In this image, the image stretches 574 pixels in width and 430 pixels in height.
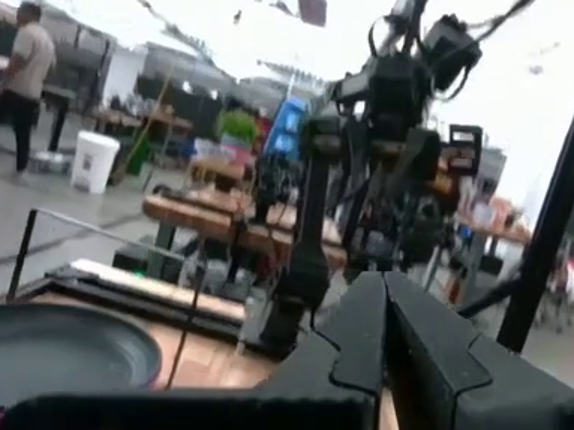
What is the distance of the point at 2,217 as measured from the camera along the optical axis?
4.00m

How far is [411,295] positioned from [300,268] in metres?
0.68

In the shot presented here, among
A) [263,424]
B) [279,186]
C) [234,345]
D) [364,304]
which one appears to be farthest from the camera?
[279,186]

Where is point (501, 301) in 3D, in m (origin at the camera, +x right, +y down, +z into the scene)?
(0.367, 0.149, 0.795)

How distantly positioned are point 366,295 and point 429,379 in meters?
0.02

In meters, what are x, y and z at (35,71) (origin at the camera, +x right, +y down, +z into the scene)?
(-2.607, -1.505, 5.355)

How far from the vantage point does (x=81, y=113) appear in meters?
5.76

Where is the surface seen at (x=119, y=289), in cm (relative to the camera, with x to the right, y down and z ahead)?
(-27.5, 12.4, 84.3)

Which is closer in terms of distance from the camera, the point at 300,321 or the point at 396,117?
the point at 396,117

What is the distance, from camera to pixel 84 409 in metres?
0.04

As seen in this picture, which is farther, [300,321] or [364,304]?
[300,321]

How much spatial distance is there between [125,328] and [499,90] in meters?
4.85

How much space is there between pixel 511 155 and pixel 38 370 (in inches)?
194.29

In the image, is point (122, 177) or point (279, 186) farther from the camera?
point (122, 177)

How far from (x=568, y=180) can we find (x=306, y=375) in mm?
802

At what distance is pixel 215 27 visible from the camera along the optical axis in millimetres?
5399

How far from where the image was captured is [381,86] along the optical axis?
484mm

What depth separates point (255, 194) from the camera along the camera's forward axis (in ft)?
6.82

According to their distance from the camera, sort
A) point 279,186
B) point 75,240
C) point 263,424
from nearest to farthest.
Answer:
point 263,424 < point 279,186 < point 75,240

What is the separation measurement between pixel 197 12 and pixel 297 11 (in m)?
1.10

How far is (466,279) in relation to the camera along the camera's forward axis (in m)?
4.54

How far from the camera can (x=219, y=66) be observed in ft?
17.95

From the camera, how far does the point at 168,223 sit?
6.283 feet
